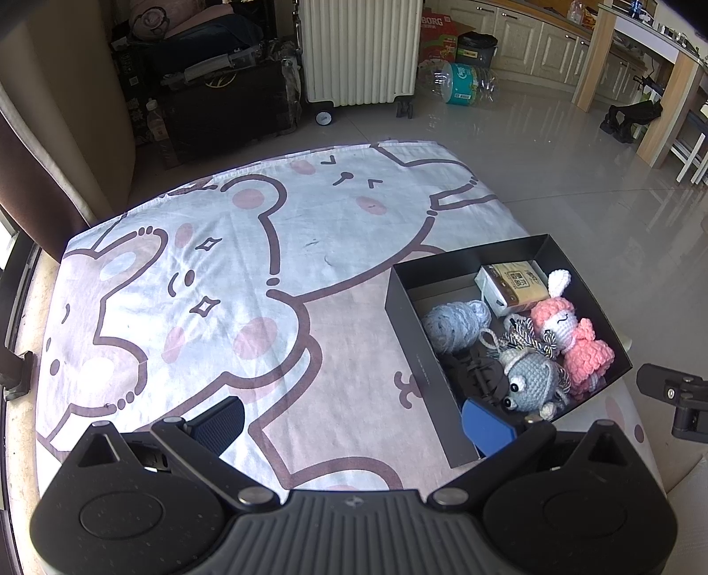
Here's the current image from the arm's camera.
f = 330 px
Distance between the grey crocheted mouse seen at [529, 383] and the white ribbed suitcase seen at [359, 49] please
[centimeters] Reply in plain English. approx 95.5 cm
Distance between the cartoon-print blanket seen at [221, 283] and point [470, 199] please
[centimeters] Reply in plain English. approx 36.1 cm
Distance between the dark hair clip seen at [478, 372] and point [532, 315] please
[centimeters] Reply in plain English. approx 10.7 cm
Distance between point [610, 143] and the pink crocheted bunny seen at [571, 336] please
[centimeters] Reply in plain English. approx 156.3 cm
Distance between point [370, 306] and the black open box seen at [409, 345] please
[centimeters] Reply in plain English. approx 7.1 cm
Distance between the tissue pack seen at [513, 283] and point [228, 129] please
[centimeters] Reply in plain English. approx 82.3 cm
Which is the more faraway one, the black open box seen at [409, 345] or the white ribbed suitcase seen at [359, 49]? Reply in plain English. The white ribbed suitcase, by depth.
